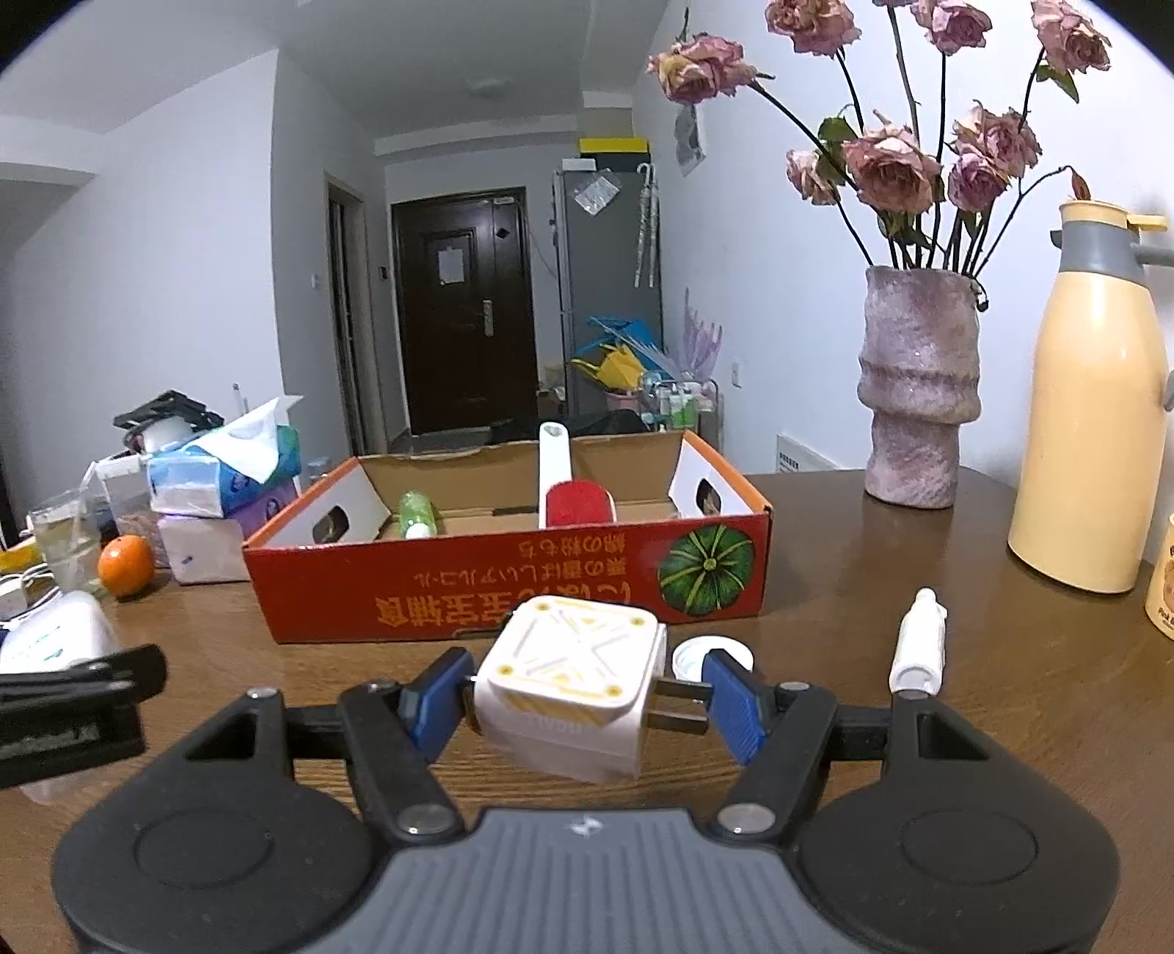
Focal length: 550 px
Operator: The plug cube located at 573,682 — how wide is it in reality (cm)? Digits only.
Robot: 3.8
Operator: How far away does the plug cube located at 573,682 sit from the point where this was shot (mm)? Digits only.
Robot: 116
